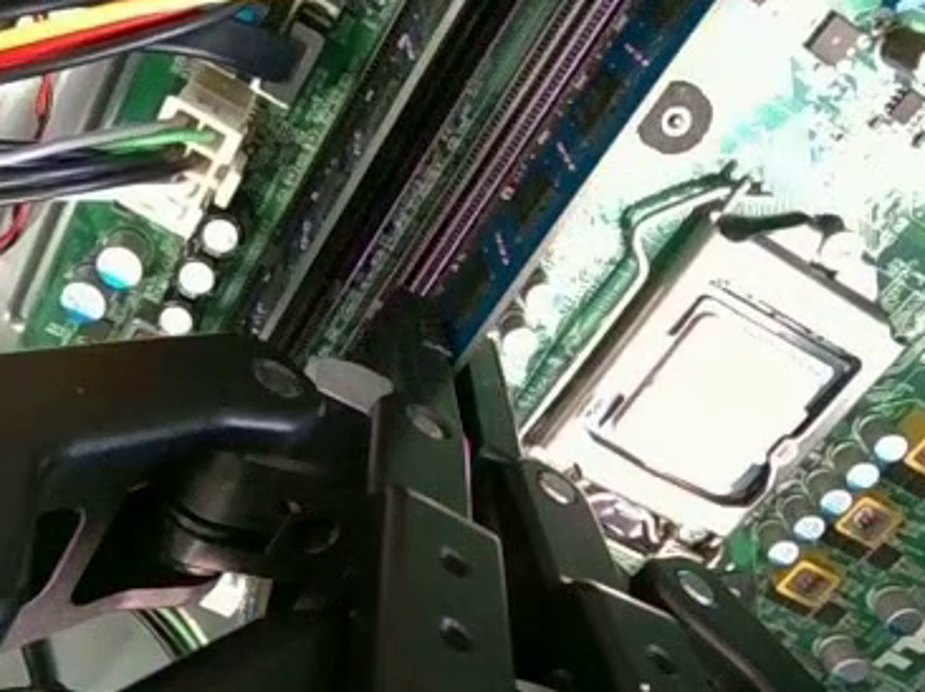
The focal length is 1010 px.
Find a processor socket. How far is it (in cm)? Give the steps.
Location: (729, 367)
Edges: (629, 499), (813, 265)
Size in the image = √((813 - 629)² + (499 - 265)²) = 298 px
Real size ≈ 5.5 cm
Distance from the camera = focal length × real size / size in the image = 1010 × 5.5 / 298 = 18.6 cm
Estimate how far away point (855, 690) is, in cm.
23.0
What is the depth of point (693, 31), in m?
0.14
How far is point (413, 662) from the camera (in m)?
0.08
